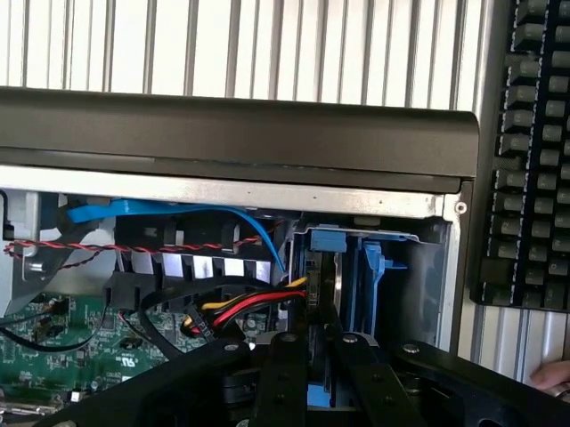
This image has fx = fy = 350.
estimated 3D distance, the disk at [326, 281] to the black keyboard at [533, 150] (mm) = 228
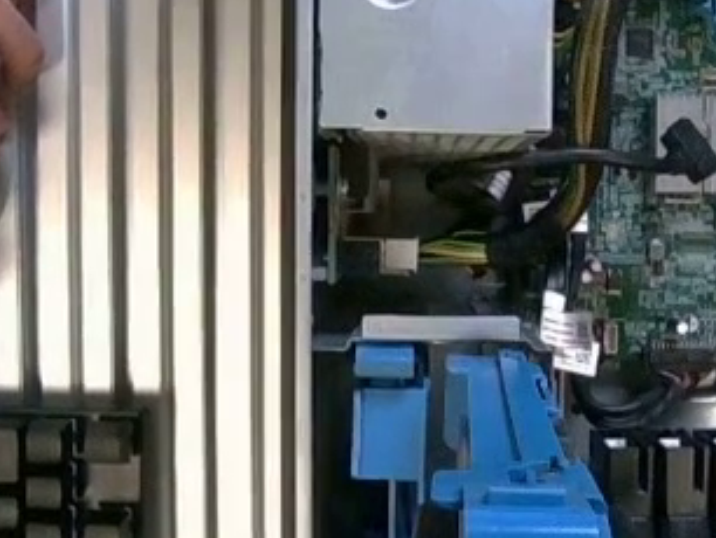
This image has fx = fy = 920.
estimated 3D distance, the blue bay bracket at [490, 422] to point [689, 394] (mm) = 260
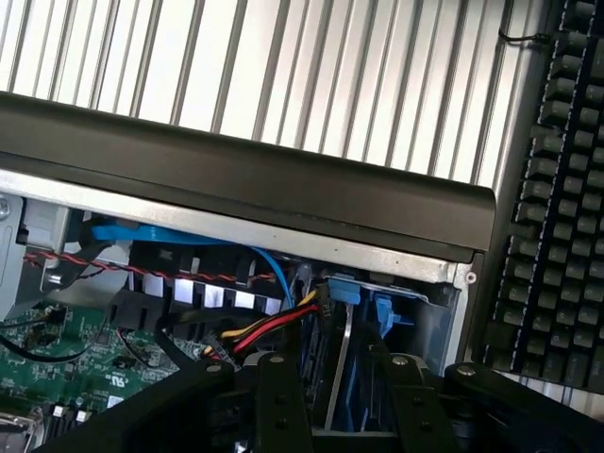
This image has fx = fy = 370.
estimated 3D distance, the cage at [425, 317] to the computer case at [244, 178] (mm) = 129
